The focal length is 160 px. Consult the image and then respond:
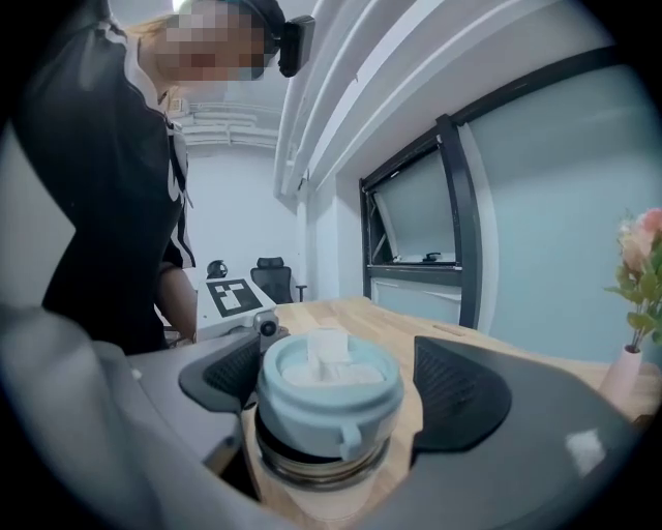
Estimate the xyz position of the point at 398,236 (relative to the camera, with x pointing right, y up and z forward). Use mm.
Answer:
(596, 264, 1362)

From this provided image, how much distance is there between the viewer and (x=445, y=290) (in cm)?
78.3

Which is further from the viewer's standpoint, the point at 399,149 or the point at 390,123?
the point at 399,149

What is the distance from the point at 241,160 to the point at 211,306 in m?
2.71

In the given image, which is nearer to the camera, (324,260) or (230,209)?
(324,260)

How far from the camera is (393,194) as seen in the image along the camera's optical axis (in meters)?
1.26

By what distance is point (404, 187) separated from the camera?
1.13 meters

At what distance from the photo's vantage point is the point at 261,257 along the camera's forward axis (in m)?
2.06

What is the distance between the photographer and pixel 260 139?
1712 mm

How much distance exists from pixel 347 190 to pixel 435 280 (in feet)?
3.49

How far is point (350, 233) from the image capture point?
4.543 feet

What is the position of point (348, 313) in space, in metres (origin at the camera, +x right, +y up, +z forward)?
(0.067, -0.226, 0.716)

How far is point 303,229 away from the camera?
6.012 feet

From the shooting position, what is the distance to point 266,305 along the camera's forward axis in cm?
17.1

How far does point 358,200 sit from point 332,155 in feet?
1.63

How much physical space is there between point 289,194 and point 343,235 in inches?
50.87

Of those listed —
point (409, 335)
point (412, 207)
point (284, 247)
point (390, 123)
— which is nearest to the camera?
point (409, 335)
